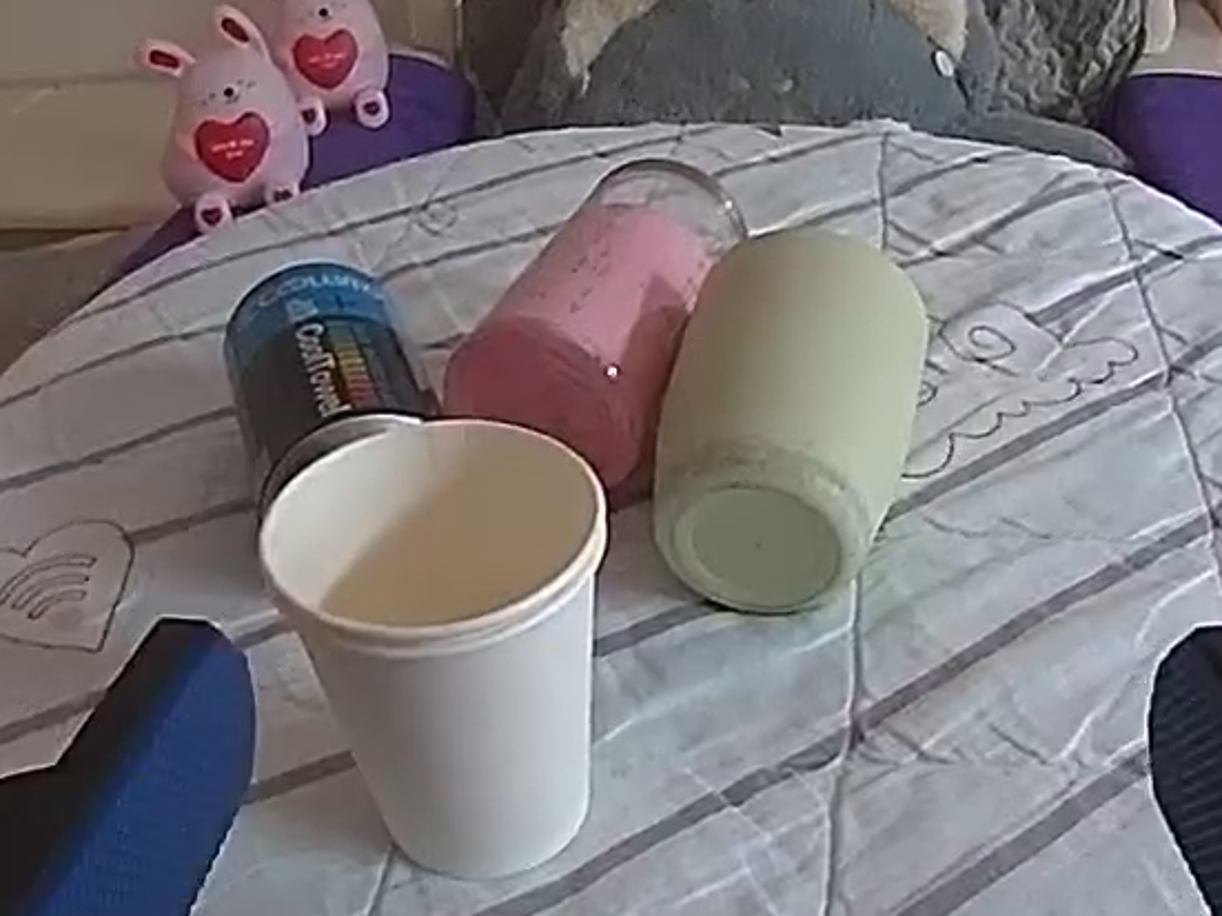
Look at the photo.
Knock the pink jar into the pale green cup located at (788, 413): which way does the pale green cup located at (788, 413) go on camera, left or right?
right

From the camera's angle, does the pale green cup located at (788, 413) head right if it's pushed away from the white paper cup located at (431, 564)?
yes

